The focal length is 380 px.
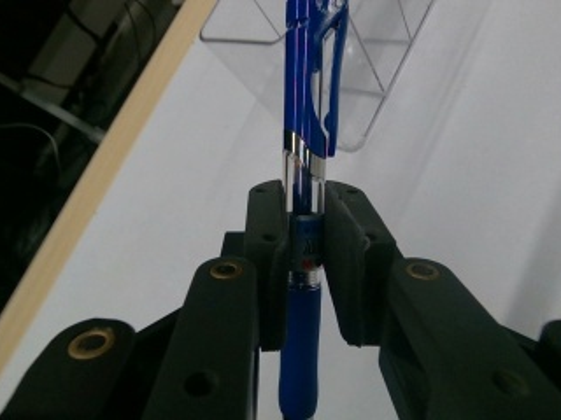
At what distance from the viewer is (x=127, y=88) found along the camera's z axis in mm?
1555

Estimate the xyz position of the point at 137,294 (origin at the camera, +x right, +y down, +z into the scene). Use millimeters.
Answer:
(-111, 66, 292)

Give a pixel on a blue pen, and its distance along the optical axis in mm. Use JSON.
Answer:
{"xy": [309, 105], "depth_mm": 89}

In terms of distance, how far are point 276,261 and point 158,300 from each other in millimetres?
226

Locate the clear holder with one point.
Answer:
[372, 79]

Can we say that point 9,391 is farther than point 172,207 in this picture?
Yes

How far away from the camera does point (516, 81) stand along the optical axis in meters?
0.20

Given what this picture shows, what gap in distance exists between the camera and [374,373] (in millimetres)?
188

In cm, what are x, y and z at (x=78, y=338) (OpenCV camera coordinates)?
(-3.2, 2.1, 6.0)

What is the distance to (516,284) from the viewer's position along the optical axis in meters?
0.17

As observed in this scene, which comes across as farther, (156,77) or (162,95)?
(156,77)

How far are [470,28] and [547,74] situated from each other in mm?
57

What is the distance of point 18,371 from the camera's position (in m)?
0.33

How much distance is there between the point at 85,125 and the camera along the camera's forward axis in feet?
4.69

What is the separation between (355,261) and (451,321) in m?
0.03

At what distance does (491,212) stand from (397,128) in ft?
0.24

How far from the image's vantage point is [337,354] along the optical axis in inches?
7.87

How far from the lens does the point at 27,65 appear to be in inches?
43.19

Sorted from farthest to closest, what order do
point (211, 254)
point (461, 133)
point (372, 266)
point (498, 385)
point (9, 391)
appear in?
point (9, 391)
point (211, 254)
point (461, 133)
point (372, 266)
point (498, 385)
